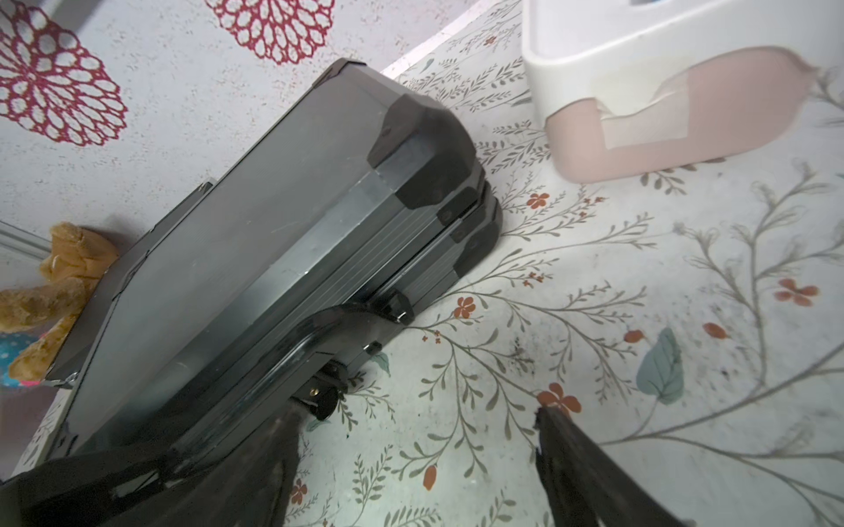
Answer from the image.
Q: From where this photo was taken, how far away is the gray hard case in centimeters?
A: 14.3 centimetres
